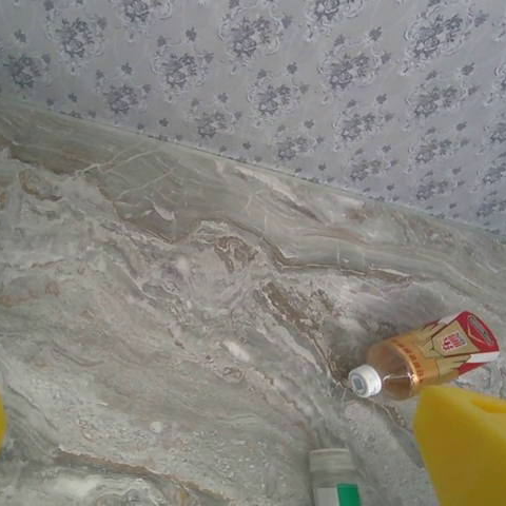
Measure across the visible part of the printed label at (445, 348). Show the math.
Physical size ≈ 6.1 cm
Endpoints: (435, 322), (457, 377)
Size in pixels = √((457 - 435)² + (377 - 322)²) = 59 px
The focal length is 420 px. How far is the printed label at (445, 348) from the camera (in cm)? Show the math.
Distance from the camera = focal length · physical size / size in pixels = 420 · 6.1 / 59 = 43.4 cm
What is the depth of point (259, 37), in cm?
42.5
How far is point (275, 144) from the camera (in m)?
0.56
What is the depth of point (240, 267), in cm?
49.1
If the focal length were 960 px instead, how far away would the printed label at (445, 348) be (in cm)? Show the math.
Distance from the camera = focal length · physical size / size in pixels = 960 · 6.1 / 59 = 99.3 cm
